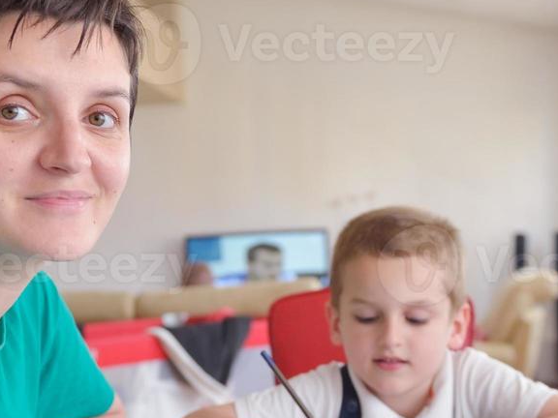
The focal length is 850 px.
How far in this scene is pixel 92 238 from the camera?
2.76ft

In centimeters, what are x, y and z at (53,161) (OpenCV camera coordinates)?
(-21, -4, 80)

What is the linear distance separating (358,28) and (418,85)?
2.45ft

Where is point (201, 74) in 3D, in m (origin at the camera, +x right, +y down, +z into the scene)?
(-0.73, -1.23, 8.09)

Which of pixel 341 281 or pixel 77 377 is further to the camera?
pixel 341 281

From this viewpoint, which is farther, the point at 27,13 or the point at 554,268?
the point at 554,268

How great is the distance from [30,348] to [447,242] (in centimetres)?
78

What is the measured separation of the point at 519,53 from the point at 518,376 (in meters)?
6.67

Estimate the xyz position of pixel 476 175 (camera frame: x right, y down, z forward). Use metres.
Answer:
(1.72, -0.28, 7.68)

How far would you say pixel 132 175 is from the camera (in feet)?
27.1

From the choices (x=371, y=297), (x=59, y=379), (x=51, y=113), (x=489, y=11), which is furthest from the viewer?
(x=489, y=11)

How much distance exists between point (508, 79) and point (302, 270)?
2418mm

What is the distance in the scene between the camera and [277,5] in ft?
26.6

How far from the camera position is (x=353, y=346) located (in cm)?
147

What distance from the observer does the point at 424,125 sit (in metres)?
7.78

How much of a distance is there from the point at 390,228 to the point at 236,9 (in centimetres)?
696

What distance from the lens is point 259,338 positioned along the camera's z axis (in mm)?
3162

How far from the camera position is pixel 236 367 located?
3061mm

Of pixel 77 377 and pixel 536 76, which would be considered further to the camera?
pixel 536 76

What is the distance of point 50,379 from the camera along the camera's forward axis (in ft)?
3.75

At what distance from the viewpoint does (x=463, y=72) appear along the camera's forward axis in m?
7.73

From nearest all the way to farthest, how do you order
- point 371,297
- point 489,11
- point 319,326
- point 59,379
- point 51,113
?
point 51,113, point 59,379, point 371,297, point 319,326, point 489,11

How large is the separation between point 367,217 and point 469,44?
6467mm
